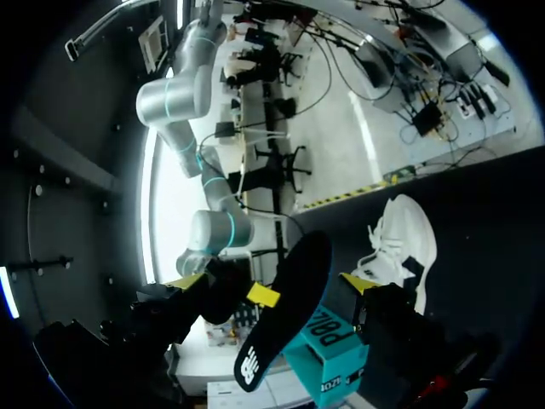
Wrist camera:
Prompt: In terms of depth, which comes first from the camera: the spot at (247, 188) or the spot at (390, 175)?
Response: It looks like the spot at (390, 175) is nearer.

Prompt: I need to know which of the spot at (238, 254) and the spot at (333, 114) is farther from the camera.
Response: That's the spot at (238, 254).

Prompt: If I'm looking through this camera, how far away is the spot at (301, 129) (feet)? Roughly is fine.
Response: Somewhere near 8 feet.

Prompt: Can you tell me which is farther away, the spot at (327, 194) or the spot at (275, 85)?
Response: The spot at (275, 85) is further.

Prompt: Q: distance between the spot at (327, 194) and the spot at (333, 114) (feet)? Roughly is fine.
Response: Roughly 3 feet.

